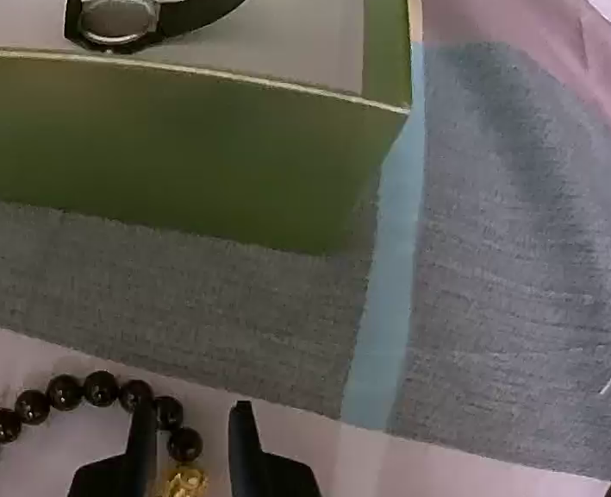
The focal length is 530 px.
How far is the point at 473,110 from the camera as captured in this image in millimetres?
196

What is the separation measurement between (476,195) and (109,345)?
131 mm

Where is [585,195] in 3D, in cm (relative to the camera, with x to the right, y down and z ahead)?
(10.8, -2.1, 18.3)

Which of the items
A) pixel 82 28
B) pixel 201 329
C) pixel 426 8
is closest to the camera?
pixel 201 329

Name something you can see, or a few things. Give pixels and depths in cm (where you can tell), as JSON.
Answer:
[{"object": "bedspread", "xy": [549, 242], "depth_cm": 17.7}, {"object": "black bead bracelet", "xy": [66, 415]}, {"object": "green box", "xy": [32, 139], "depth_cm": 11.3}]

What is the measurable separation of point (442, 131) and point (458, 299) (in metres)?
0.063

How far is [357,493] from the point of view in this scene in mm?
136

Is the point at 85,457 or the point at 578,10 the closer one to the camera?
the point at 85,457

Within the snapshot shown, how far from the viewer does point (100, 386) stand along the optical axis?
13.1 centimetres

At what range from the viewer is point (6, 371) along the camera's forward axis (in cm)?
12.9

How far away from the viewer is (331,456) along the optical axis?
0.139 meters

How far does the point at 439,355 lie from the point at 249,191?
0.077 metres

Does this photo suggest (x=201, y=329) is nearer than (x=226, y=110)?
No

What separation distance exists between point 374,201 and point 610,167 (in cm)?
11.6

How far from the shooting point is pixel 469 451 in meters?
0.147

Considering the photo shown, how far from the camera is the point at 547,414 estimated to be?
155 mm

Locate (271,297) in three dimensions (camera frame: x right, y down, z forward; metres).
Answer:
(-0.010, 0.014, 0.153)

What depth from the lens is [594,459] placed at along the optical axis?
0.150 m
